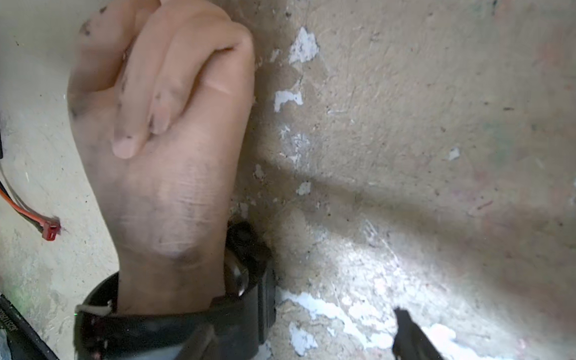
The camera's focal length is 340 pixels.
**Question:** whats closer to the camera the surface at <128, 69> or the surface at <290, 10>
**Answer:** the surface at <128, 69>

**Question:** 6 cm: is the surface at <145, 221> farther than that from the camera? Reply YES or NO.
**Answer:** YES

**Question:** Estimate depth: the surface at <245, 340>.
**Answer:** 13.5 cm

**Question:** How far is the surface at <516, 123> from where the picture was taken?
**Answer:** 10.6 cm

**Question:** Estimate the distance from the camera to the surface at <171, 311>.
**Answer:** 13.7 cm

**Question:** i need the depth for the surface at <372, 262>
**Answer:** 14.3 cm

